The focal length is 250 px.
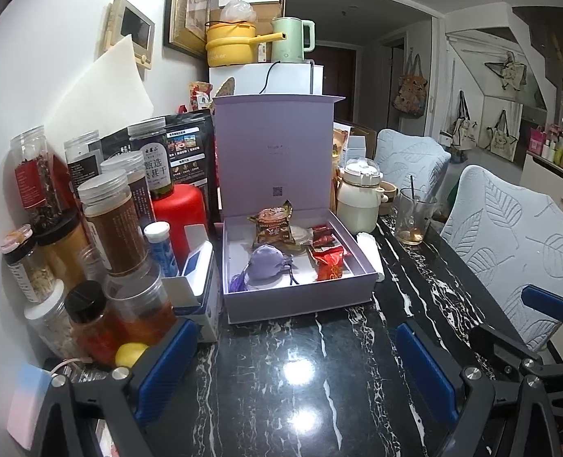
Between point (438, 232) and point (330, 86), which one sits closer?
point (438, 232)

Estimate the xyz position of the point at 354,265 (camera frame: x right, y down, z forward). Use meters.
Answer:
(0.126, 0.063, 0.414)

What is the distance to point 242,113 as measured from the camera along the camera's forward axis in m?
0.418

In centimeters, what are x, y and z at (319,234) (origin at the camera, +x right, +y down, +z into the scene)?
(7.3, 1.0, 48.6)

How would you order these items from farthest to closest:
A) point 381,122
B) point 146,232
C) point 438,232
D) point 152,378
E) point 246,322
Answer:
point 381,122 > point 438,232 > point 246,322 > point 146,232 > point 152,378

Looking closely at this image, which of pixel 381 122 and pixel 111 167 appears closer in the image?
pixel 111 167

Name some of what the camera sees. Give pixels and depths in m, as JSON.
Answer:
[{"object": "lilac gift box", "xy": [295, 305], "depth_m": 0.339}, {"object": "brown snack packet", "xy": [271, 226], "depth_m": 0.422}, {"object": "soft purple drawstring pouch", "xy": [266, 262], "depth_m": 0.389}, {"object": "white soft roll", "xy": [370, 246], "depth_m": 0.471}]

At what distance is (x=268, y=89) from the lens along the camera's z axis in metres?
1.000

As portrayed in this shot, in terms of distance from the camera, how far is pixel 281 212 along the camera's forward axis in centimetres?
44.9

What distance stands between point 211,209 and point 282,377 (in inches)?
14.01

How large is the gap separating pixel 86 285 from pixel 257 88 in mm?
1030

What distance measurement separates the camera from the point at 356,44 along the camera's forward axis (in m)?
2.955

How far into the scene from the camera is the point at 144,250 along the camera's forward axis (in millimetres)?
259

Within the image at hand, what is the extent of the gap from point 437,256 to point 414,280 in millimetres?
123

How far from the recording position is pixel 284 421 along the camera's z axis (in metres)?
0.210

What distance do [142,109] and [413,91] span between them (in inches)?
88.91

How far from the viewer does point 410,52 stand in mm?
1793

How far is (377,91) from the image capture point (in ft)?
9.620
